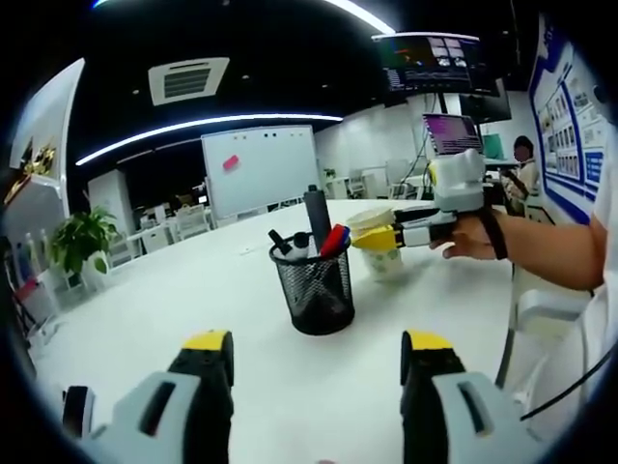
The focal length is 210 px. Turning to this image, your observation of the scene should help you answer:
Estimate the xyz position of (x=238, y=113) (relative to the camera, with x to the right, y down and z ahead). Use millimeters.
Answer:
(-1633, -2543, 3485)

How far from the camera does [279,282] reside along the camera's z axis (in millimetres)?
358

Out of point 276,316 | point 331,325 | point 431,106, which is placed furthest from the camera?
point 431,106

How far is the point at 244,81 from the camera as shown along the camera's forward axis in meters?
2.37

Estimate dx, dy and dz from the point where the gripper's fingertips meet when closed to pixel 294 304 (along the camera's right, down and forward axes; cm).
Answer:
(-2.3, 2.6, 8.9)

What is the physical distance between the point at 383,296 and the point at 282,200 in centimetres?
132.7

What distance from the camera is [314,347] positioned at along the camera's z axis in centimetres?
19.8

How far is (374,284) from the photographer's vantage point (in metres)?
0.29

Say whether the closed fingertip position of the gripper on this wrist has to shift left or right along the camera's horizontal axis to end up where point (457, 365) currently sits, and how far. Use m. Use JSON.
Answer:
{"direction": "right", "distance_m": 0.063}

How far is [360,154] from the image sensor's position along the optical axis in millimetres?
5259

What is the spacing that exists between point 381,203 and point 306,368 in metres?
0.83

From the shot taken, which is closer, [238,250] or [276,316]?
[276,316]

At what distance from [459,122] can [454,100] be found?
3604 millimetres

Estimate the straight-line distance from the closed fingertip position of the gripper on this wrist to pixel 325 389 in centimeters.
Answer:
8.8

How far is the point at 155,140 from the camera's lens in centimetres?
326.3

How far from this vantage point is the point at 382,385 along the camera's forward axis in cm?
13.4

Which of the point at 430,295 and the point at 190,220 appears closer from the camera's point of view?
the point at 430,295

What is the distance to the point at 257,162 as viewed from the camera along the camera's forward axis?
1.34 m

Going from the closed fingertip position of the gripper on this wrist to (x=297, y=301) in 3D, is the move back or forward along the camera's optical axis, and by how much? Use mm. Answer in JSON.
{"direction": "forward", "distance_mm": 82}

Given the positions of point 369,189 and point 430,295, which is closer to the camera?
point 430,295

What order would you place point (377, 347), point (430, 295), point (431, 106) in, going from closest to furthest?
1. point (377, 347)
2. point (430, 295)
3. point (431, 106)

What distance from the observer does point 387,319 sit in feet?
0.70

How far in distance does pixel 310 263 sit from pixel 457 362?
0.14 metres

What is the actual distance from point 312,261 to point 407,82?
0.98 meters

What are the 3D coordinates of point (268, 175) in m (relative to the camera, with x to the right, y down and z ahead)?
(-0.349, -0.434, 1.407)

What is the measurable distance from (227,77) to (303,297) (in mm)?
3281

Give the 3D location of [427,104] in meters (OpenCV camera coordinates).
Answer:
(2.560, -3.022, 3.494)
